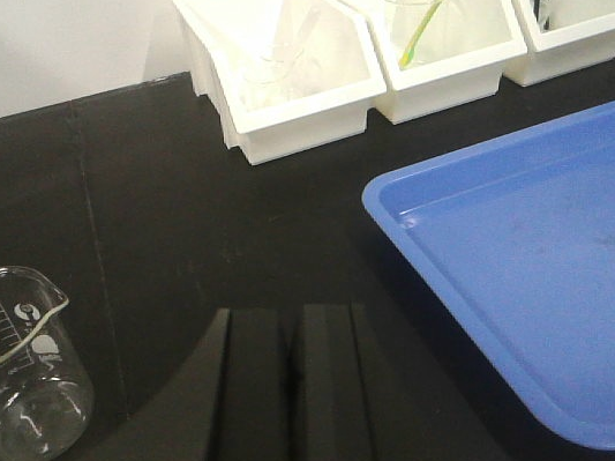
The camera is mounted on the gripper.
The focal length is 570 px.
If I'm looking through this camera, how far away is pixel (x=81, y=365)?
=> 35.8 centimetres
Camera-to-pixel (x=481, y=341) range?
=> 35.0 centimetres
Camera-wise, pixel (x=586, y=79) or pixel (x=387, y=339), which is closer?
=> pixel (x=387, y=339)
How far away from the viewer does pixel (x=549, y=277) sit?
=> 42.2 centimetres
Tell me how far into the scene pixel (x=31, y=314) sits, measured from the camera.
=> 35.7 centimetres
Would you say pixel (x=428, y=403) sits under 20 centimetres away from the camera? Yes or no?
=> no
